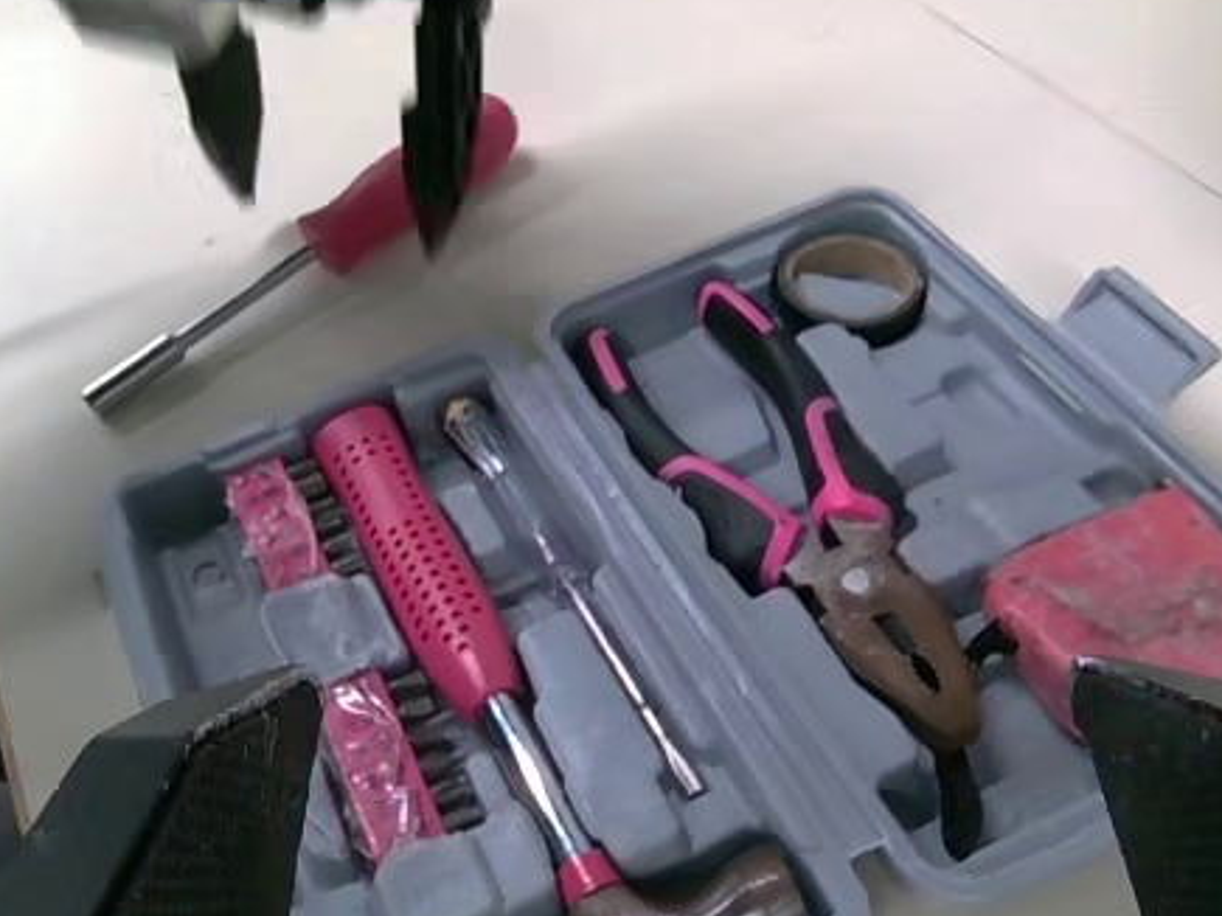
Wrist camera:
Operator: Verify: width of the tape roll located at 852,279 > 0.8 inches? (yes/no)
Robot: yes
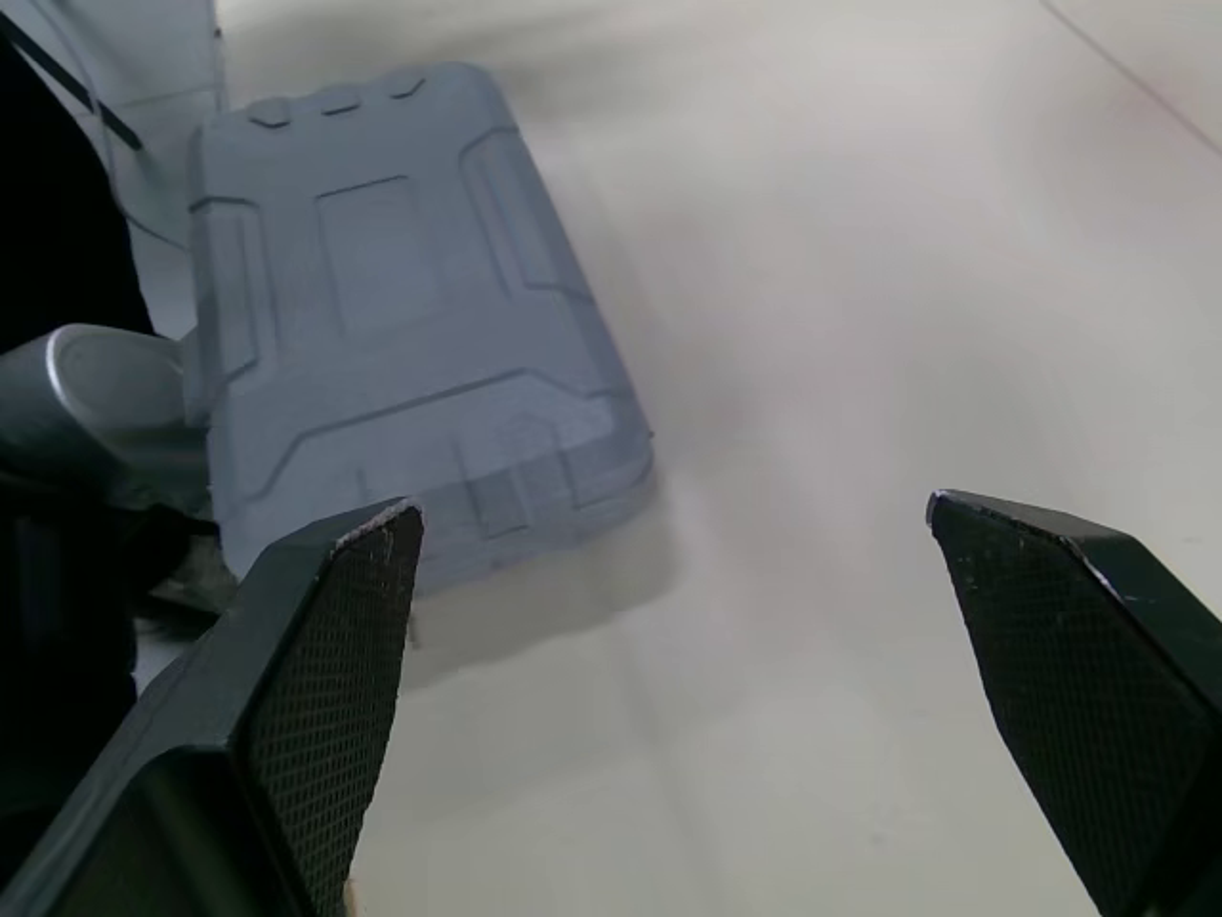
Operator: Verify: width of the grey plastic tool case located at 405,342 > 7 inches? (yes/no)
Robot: no
